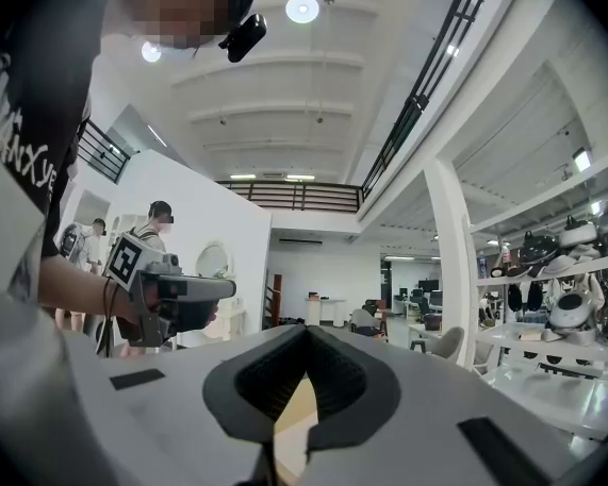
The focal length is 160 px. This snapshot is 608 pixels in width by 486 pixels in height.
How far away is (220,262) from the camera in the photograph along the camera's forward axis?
1939mm

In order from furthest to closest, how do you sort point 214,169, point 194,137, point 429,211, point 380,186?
point 214,169 > point 194,137 > point 429,211 > point 380,186

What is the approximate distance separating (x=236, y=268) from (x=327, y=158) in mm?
5679

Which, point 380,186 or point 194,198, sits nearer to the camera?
point 194,198

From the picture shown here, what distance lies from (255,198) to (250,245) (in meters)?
2.27

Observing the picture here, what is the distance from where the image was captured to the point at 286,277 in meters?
4.38

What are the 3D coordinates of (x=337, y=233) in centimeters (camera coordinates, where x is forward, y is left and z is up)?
(367.8, -76.2, 22.4)

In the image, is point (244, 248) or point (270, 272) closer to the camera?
point (244, 248)

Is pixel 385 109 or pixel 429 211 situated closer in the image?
pixel 429 211

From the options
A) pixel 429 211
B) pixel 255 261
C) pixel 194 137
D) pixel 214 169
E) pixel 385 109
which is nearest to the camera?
pixel 255 261

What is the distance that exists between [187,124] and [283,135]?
11.165 ft

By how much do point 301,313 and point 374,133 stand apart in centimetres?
600.5

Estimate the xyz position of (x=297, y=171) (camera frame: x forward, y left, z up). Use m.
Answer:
(6.745, 0.288, 3.119)

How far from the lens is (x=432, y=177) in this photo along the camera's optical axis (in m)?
1.28

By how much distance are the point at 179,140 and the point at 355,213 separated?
6037 millimetres

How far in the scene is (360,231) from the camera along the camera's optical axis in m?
3.54

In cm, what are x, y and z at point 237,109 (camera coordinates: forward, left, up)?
(394.8, 203.7, 410.4)

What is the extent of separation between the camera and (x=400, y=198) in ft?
6.79

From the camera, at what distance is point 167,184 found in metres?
2.17

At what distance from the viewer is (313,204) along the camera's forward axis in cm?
384.9

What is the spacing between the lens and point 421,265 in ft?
19.17

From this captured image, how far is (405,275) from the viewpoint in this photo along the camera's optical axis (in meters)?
5.66

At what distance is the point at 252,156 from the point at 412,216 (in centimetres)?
606.2
